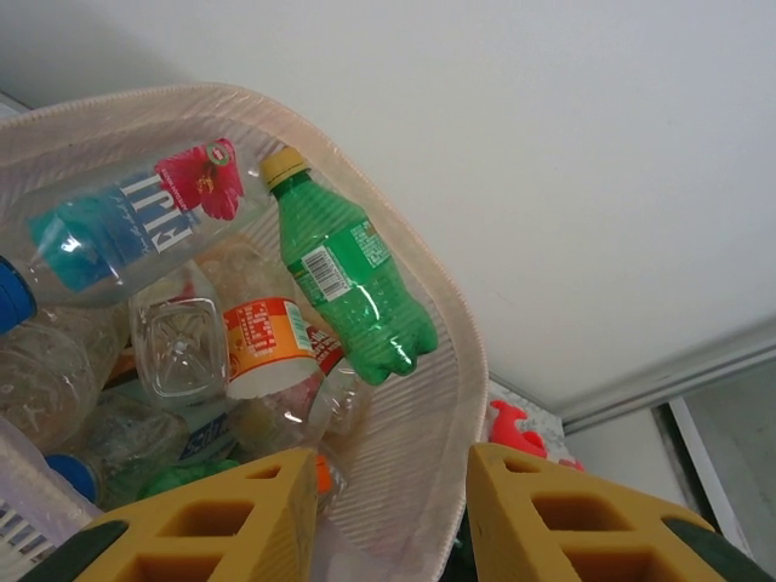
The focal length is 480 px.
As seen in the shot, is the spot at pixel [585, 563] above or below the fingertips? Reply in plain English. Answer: The spot at pixel [585, 563] appears below the fingertips in the shot.
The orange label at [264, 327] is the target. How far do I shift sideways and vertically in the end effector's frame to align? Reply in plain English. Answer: To center the orange label at [264, 327] on the tool axis, the gripper moves 7.2 centimetres to the left and 6.7 centimetres down.
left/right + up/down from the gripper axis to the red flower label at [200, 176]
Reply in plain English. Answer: Move the gripper 9.6 centimetres to the left and 2.1 centimetres up.
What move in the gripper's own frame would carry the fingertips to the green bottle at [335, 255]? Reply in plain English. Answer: The TCP reaches the green bottle at [335, 255] after a tool-frame translation of 3.2 centimetres to the left, 3.0 centimetres down and 19.5 centimetres forward.
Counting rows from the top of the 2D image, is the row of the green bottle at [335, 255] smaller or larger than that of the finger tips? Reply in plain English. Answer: The row number is smaller for the green bottle at [335, 255].
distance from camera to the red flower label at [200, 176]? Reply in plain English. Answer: Depth: 24.0 centimetres.
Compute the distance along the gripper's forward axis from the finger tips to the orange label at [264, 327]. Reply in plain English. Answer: 17.1 centimetres forward.
